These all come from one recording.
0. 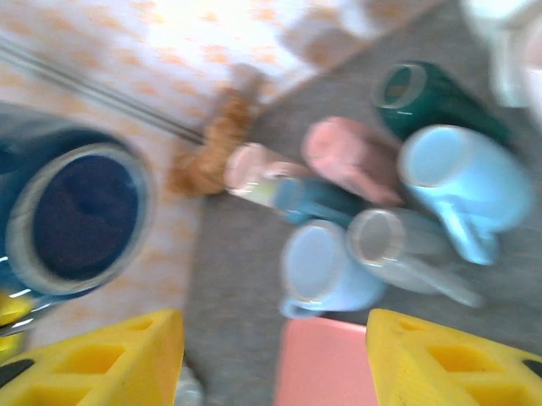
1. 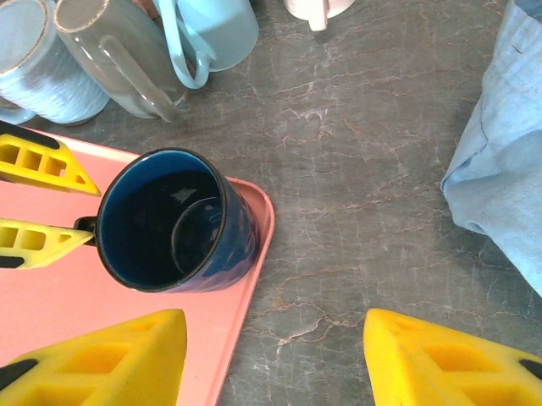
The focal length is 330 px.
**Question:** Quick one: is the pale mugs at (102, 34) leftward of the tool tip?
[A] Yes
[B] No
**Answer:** A

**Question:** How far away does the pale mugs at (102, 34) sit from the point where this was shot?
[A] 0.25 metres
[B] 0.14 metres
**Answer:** A

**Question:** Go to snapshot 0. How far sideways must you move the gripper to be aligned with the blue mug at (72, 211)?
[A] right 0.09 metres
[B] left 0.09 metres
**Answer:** B

